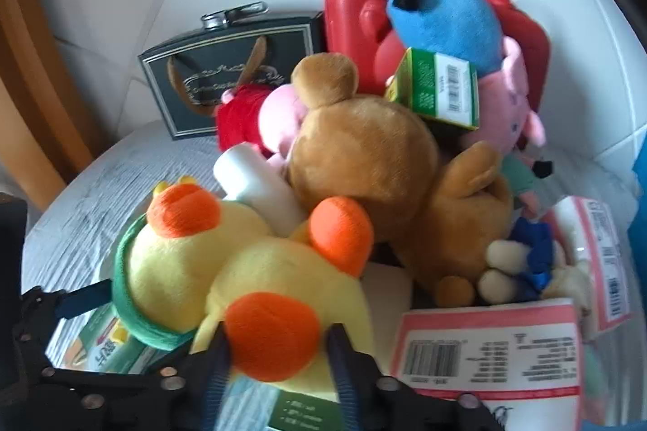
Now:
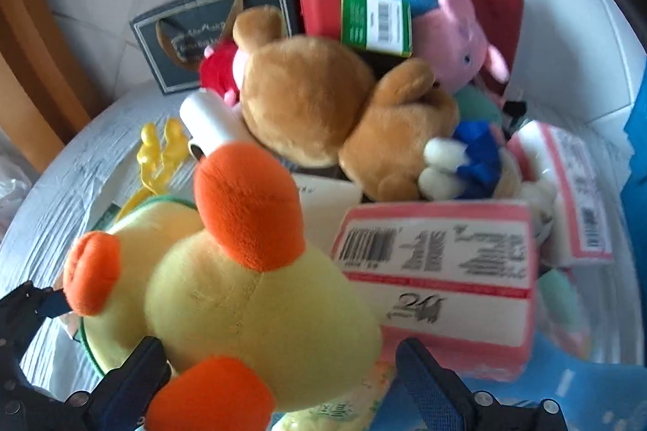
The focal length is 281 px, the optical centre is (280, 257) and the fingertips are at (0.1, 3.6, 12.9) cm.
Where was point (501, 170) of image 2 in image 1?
[552, 268]
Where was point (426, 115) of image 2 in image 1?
[490, 209]
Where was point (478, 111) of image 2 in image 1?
[519, 181]
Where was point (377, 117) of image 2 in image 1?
[444, 209]
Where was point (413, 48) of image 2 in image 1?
[479, 121]
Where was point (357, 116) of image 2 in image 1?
[424, 203]
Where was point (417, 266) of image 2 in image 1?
[485, 379]
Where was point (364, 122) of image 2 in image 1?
[431, 212]
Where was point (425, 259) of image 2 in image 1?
[491, 371]
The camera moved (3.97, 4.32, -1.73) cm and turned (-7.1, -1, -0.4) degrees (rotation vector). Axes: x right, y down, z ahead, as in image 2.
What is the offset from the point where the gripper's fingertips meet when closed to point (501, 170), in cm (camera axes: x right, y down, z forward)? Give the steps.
In image 1: (552, 268)
Lens distortion: too large to triangulate
Depth ≈ 11.3 cm
Right of the camera ≈ 12.1 cm
Down from the camera ≈ -4.8 cm
Offset = (right, down, depth) − fingertips = (12.1, -4.8, 11.3) − (0.1, 3.6, 12.9) = (12.0, -8.4, -1.6) cm
Between the fingers? no
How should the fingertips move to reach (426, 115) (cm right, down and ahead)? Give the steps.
In image 1: (490, 209)
Lens distortion: too large to triangulate
Depth ≈ 13.3 cm
Right of the camera ≈ 8.6 cm
Down from the camera ≈ -8.3 cm
Offset = (right, down, depth) − fingertips = (8.6, -8.3, 13.3) − (0.1, 3.6, 12.9) = (8.5, -11.9, 0.4) cm
Between the fingers? no
